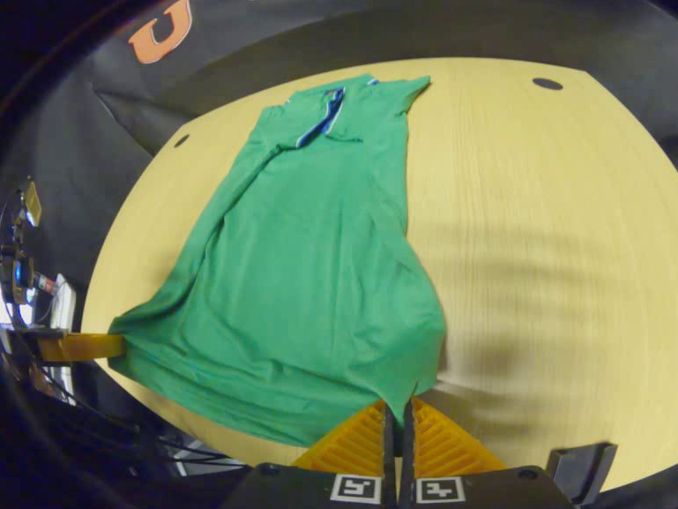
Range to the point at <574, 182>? 20.1 centimetres
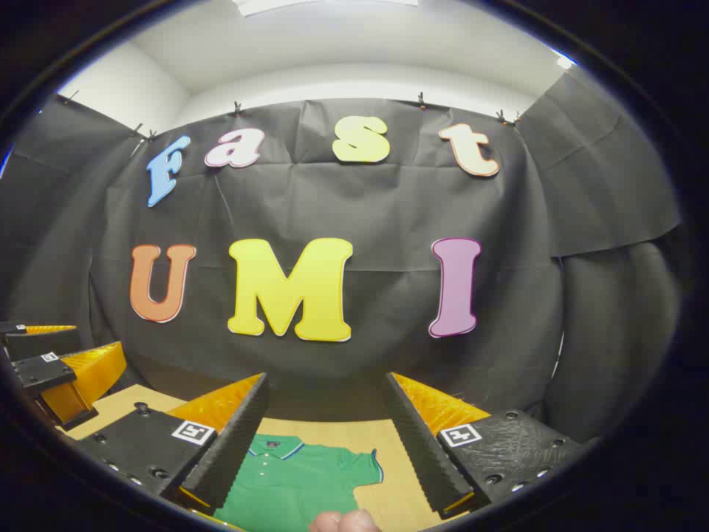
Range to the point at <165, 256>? 60.6 centimetres
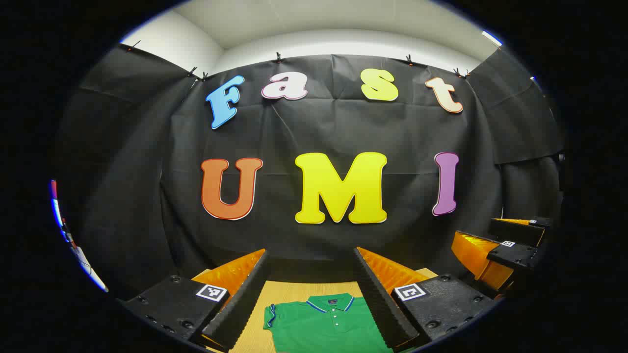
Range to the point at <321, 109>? 55.6 centimetres
